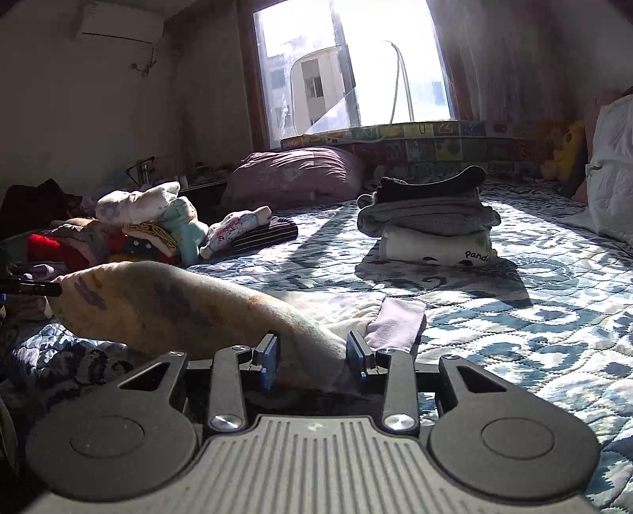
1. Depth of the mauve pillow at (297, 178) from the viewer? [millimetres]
The mauve pillow at (297, 178) lies at roughly 1373 millimetres from the camera.
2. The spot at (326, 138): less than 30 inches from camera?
no
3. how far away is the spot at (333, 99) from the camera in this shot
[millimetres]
The spot at (333, 99) appears at a camera distance of 1731 millimetres.
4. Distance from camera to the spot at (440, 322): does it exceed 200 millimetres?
yes
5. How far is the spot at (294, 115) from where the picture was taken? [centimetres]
The z-distance from the camera to the spot at (294, 115) is 183.6 centimetres.
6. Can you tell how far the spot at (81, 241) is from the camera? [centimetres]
The camera is separated from the spot at (81, 241) by 55.0 centimetres.
